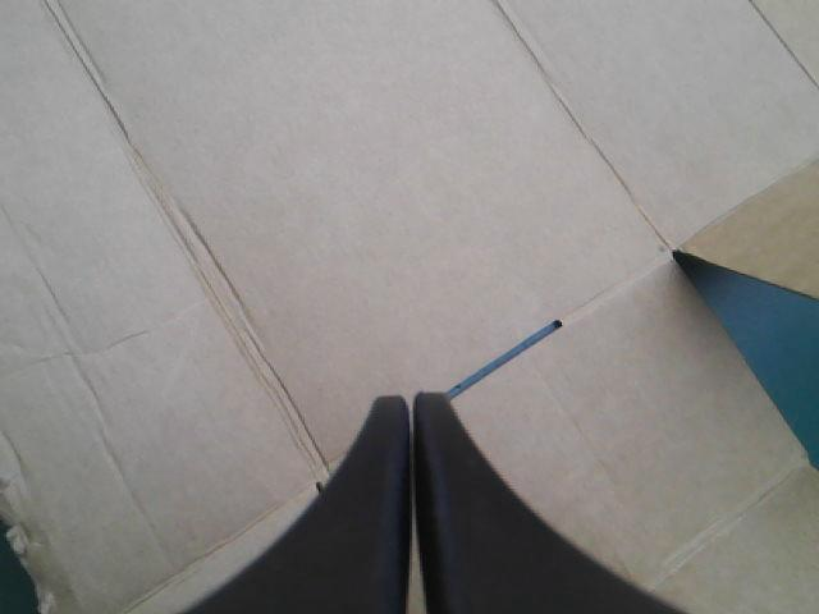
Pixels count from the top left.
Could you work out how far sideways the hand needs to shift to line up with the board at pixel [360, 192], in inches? 0.8 in left.
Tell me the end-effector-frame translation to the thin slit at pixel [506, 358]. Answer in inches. Move 1.7 in right, 2.3 in down and 5.5 in forward.
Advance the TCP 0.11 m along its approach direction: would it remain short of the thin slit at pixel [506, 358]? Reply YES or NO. YES
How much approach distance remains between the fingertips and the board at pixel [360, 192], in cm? Estimated 17.7 cm.
